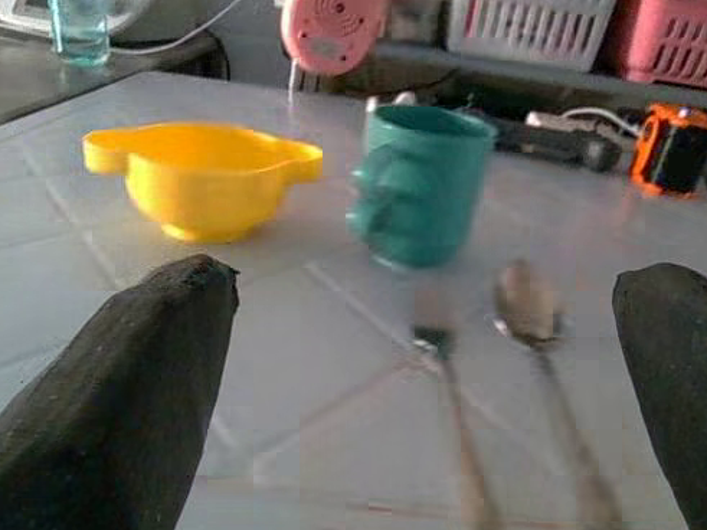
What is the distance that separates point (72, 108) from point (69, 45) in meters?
0.21

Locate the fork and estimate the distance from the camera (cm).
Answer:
(473,488), 22.3 cm

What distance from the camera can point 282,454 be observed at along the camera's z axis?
0.755ft

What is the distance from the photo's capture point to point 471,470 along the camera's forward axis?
232 millimetres

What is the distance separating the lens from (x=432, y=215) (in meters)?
0.35

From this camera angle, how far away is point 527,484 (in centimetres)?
22.8

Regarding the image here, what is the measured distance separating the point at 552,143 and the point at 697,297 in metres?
0.62

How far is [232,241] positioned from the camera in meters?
0.39

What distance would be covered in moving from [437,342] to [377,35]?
0.60 m

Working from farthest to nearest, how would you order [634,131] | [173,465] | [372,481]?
[634,131] → [372,481] → [173,465]

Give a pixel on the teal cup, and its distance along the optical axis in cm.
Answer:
(416,183), 34.1 cm

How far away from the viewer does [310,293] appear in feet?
1.12

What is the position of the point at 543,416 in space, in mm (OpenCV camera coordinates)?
(88, 70, 264)

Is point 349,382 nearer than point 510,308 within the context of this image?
Yes

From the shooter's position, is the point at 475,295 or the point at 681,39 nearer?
the point at 475,295

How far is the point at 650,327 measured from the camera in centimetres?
8.7

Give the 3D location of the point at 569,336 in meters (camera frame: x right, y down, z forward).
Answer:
(0.125, 0.041, 0.330)

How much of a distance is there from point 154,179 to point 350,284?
0.418ft

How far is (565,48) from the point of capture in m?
0.79
